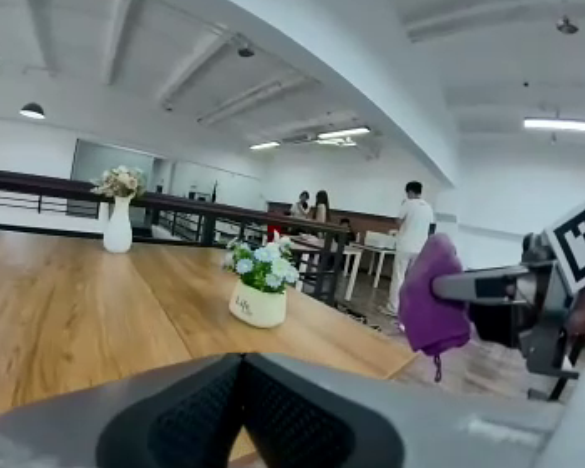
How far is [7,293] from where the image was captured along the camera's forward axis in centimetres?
28.9

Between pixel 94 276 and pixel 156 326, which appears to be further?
pixel 94 276

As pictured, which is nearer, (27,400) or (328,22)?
(27,400)

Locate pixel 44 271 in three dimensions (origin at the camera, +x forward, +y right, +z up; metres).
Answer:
(0.430, -0.598, -0.103)

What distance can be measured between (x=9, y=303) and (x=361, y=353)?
0.698m

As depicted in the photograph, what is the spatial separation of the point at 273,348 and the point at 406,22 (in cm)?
355.0

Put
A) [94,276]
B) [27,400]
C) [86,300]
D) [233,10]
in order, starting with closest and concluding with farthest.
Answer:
[27,400], [86,300], [94,276], [233,10]

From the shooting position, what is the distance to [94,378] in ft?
0.756

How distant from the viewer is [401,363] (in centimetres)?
49.0

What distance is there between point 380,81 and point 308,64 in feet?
2.987

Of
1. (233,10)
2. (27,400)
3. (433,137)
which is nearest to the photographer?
(27,400)

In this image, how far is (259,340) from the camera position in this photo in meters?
0.468

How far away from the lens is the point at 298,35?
1.435 meters

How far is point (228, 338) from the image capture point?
1.459ft

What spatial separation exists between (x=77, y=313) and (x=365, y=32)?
9.283ft

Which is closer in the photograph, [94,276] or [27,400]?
[27,400]

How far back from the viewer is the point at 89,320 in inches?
13.38

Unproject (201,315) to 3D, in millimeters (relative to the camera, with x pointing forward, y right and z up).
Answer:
(506, -190, -178)

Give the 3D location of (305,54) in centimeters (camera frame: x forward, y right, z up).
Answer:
(154.8, 13.8, 123.8)

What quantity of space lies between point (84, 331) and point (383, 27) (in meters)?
3.279

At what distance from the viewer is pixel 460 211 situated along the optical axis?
170.34 inches

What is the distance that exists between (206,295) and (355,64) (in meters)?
2.164

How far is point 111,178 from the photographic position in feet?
2.224
